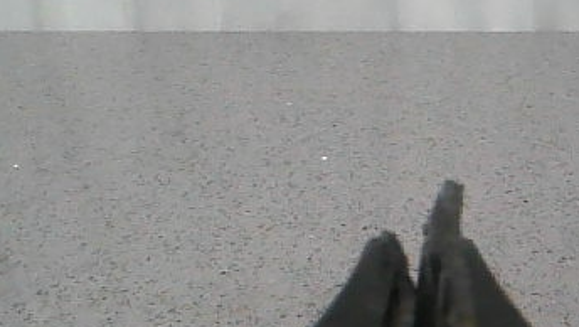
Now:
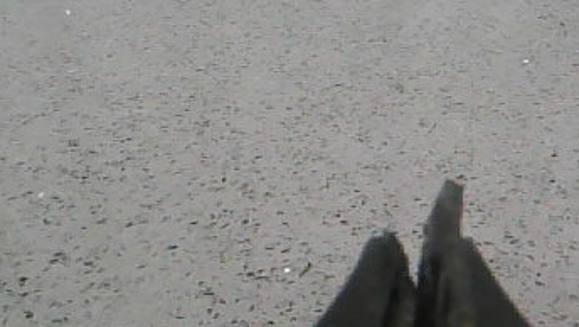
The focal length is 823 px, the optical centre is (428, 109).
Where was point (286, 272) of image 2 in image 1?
out of view
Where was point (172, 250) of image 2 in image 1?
out of view
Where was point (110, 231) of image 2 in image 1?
out of view
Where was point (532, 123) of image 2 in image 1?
hidden
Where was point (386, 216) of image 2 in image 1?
out of view
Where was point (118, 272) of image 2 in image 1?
out of view
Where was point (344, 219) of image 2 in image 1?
out of view
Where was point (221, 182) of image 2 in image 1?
out of view
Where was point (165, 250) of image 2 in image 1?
out of view
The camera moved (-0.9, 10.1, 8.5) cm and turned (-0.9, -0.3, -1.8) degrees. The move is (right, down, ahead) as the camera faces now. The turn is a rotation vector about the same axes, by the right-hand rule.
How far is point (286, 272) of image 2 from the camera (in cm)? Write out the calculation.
Same point in image 1: out of view, so can't triangulate
Estimated depth ≈ 25.2 cm
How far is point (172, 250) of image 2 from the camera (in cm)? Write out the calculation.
Same point in image 1: out of view, so can't triangulate
Estimated depth ≈ 26.1 cm
